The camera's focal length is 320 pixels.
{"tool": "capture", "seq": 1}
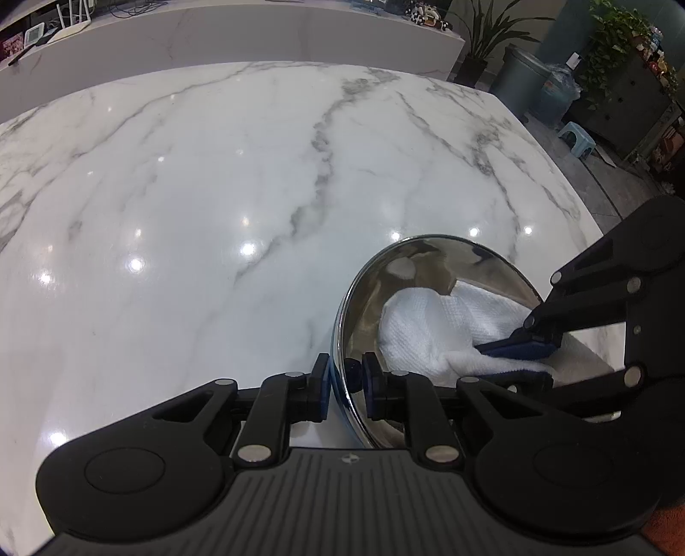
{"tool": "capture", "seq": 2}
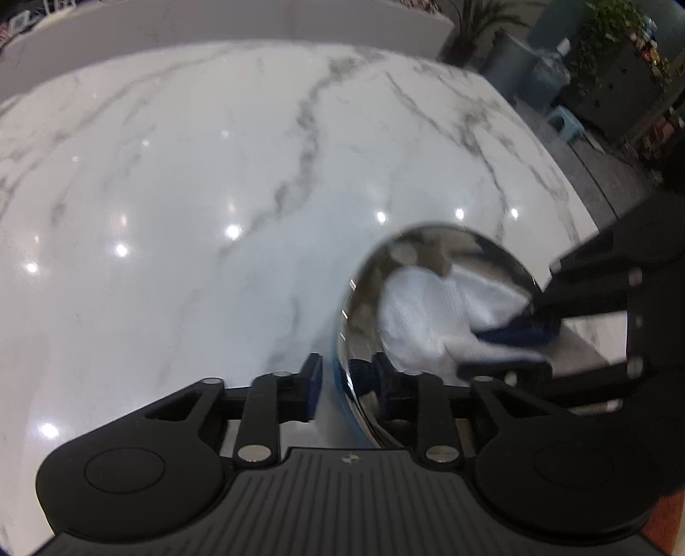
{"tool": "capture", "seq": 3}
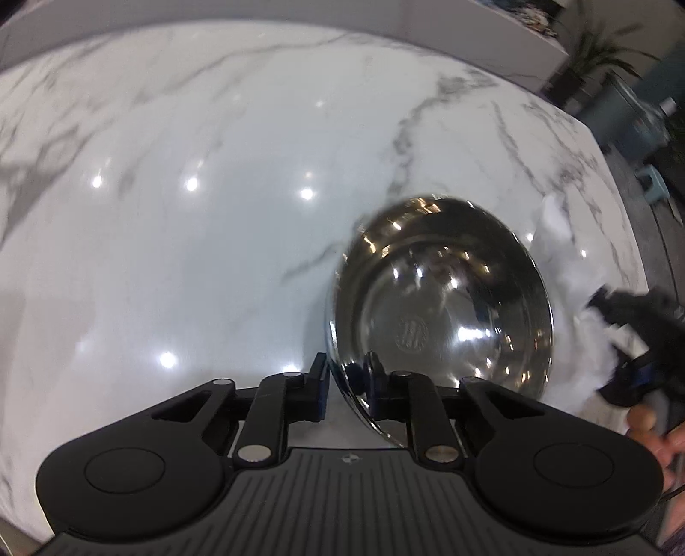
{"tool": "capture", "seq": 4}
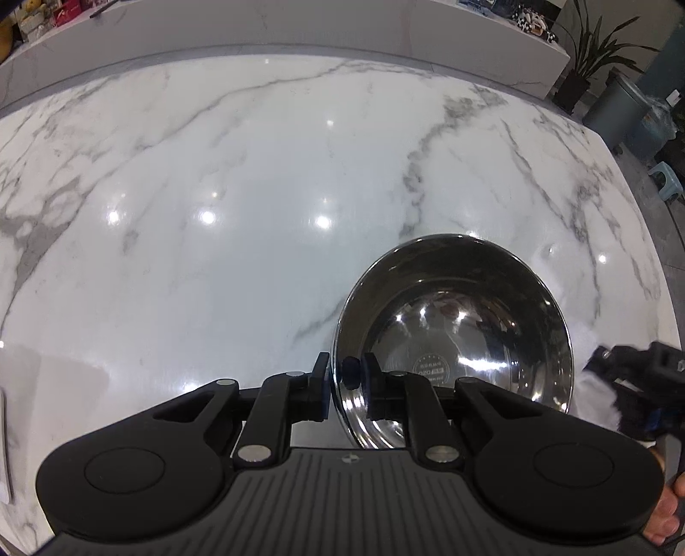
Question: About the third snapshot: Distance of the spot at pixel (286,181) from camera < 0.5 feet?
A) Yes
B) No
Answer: B) No

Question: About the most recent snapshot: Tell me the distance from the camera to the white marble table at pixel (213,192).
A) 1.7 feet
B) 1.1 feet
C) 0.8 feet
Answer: C) 0.8 feet

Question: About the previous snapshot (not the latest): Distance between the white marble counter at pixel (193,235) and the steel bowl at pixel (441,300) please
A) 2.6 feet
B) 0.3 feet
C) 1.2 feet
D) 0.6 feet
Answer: D) 0.6 feet

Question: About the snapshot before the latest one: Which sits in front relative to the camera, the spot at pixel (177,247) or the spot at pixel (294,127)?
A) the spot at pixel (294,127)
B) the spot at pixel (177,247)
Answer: B) the spot at pixel (177,247)

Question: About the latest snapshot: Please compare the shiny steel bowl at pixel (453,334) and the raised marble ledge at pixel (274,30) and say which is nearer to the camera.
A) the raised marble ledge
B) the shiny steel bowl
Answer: B) the shiny steel bowl

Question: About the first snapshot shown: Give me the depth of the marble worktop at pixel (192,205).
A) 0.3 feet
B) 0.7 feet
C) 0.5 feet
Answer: B) 0.7 feet

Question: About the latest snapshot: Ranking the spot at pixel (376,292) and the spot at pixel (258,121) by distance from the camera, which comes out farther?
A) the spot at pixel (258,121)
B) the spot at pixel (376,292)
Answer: A) the spot at pixel (258,121)

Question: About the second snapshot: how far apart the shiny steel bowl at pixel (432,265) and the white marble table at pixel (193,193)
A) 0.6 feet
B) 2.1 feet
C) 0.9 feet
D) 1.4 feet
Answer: A) 0.6 feet

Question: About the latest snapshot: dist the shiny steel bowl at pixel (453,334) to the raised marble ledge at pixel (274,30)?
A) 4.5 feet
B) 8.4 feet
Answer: A) 4.5 feet

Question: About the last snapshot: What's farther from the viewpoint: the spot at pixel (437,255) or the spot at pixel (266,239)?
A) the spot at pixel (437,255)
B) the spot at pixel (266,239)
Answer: B) the spot at pixel (266,239)

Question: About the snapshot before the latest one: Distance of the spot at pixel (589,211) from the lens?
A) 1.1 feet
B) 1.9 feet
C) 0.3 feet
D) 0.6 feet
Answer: A) 1.1 feet

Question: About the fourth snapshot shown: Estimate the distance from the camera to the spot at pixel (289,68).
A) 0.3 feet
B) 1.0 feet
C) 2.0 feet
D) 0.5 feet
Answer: B) 1.0 feet

